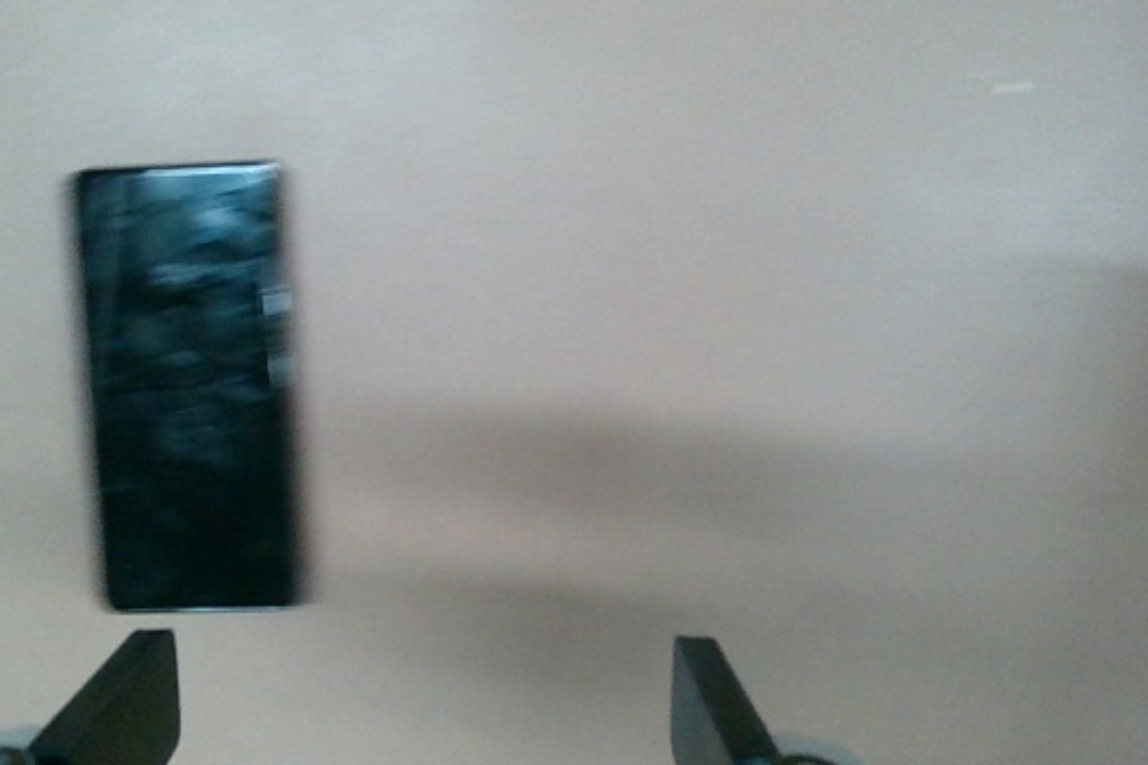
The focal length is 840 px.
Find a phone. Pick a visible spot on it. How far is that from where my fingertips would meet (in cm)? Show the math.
Where the fingertips would meet: pixel (432, 657), depth ≈ 16.4 cm
Phone: pixel (181, 244), depth ≈ 29.5 cm
Ahead = object depth - fingertip depth = 29.5 - 16.4 = 13.1 cm
Right of the fingertips ≈ -9.7 cm
Down from the fingertips ≈ -9.7 cm
Total distance = √(ahead² + right² + down²) = √(13.1² + (-9.7)² + (-9.7)²) = 19.0 cm
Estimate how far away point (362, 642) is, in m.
0.31
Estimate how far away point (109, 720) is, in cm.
12.3
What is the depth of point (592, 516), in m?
0.31
